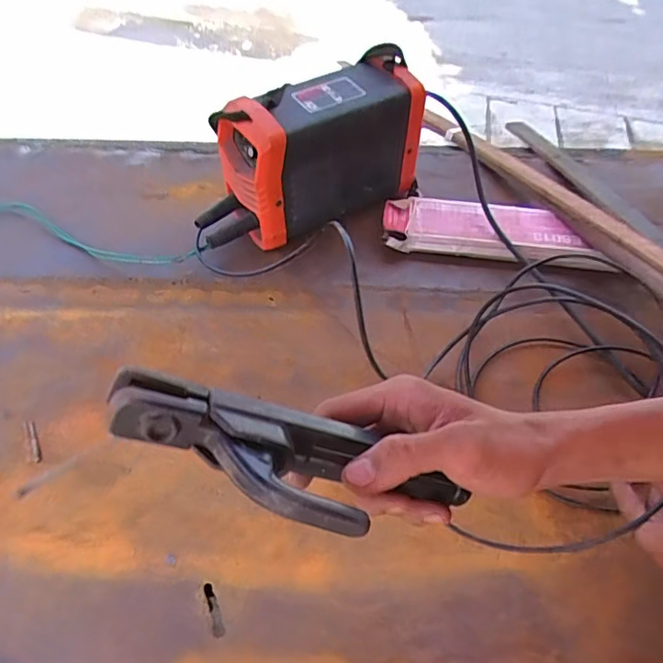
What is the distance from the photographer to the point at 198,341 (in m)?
0.613

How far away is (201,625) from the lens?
44.0 cm

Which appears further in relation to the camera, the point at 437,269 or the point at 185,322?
the point at 437,269

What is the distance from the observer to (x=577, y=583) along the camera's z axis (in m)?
0.475

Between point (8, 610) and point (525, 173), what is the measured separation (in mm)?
786

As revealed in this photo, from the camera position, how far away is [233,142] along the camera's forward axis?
632 mm

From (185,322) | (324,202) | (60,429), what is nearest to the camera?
(60,429)

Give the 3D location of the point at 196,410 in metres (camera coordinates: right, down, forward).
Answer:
(-0.058, 0.034, 0.234)

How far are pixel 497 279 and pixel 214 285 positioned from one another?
0.357m

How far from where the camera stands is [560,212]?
0.692 m

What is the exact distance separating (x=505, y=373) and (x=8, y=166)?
76.8cm

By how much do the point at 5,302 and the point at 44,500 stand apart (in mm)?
270

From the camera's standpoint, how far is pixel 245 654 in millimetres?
431

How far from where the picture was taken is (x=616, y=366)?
591mm

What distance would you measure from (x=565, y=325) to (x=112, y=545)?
1.736 feet

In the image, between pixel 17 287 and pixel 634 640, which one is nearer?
pixel 634 640

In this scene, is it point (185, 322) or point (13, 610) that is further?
point (185, 322)

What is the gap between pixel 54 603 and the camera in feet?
1.466

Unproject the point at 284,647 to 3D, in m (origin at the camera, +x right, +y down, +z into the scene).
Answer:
(-0.038, 0.256, 0.436)

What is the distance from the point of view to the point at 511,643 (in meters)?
0.442

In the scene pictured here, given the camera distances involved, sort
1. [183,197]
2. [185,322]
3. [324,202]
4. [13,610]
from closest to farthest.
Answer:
[13,610] → [185,322] → [324,202] → [183,197]

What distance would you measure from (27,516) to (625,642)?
0.529 m

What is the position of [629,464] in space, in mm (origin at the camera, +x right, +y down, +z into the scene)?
(164, 73, 297)
